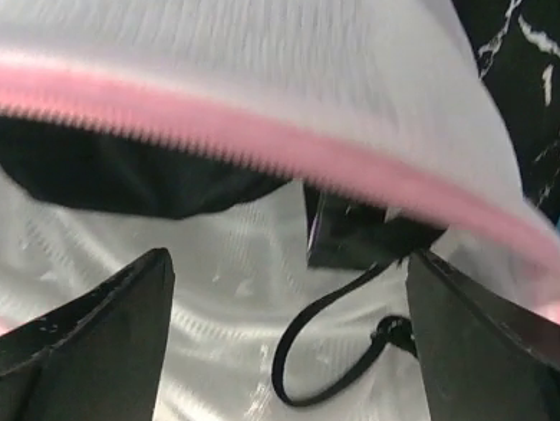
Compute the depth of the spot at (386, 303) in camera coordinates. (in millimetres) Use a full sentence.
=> Seen from the camera, the spot at (386, 303) lies at a depth of 206 mm.
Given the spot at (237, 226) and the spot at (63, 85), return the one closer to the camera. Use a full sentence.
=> From the camera's viewpoint, the closer of the spot at (237, 226) and the spot at (63, 85) is the spot at (63, 85).
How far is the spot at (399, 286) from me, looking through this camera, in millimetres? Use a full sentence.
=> From where the picture was taken, the spot at (399, 286) is about 202 mm away.
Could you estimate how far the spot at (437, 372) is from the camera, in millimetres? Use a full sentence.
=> The estimated depth of the spot at (437, 372) from the camera is 120 mm.
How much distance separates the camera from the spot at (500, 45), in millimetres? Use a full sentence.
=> The scene depth at the spot at (500, 45) is 169 mm.
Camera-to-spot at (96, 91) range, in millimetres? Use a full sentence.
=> The camera sees the spot at (96, 91) at a depth of 72 mm.
